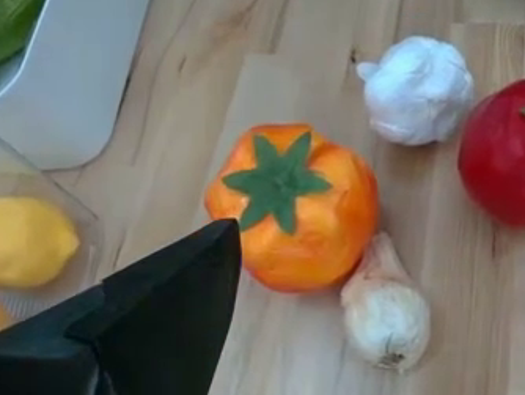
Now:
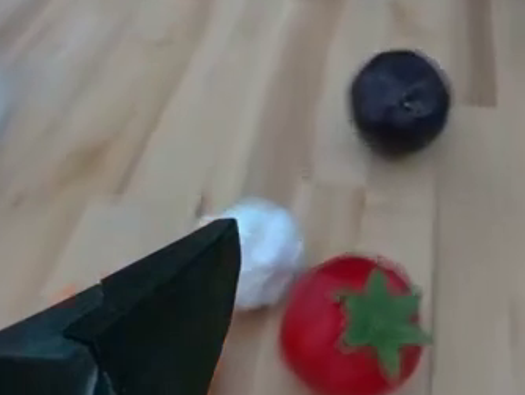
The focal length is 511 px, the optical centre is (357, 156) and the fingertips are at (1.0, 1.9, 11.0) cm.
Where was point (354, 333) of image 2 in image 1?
out of view
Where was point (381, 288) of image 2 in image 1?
out of view
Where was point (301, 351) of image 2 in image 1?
[490, 172]
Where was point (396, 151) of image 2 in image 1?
out of view
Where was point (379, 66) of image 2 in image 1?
out of view
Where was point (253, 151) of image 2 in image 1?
out of view
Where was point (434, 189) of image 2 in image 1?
out of view
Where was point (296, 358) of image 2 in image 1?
[479, 182]
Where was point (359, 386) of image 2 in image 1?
out of view
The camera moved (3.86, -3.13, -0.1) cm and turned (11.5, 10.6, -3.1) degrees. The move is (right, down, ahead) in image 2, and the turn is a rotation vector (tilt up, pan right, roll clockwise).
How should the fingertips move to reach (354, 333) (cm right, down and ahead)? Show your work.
Same point in image 1: out of view, so can't triangulate
Estimated depth ≈ 20.9 cm
Right of the camera = (x - centre x) · depth / focal length = (354 - 357) · 20.9 / 511 = -0.1 cm
Down from the camera = (y - centre y) · depth / focal length = (333 - 156) · 20.9 / 511 = 7.2 cm
Offset = (right, down, depth) - fingertips = (-0.1, 7.2, 20.9) - (1.0, 1.9, 11.0) = (-1.1, 5.3, 9.9) cm
Would the fingertips close on that exact spot? no
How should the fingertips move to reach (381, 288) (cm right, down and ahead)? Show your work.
Same point in image 1: out of view, so can't triangulate
Estimated depth ≈ 22.3 cm
Right of the camera = (x - centre x) · depth / focal length = (381 - 357) · 22.3 / 511 = 1.0 cm
Down from the camera = (y - centre y) · depth / focal length = (288 - 156) · 22.3 / 511 = 5.8 cm
Offset = (right, down, depth) - fingertips = (1.0, 5.8, 22.3) - (1.0, 1.9, 11.0) = (0.0, 3.9, 11.3) cm
Would the fingertips close on that exact spot? no
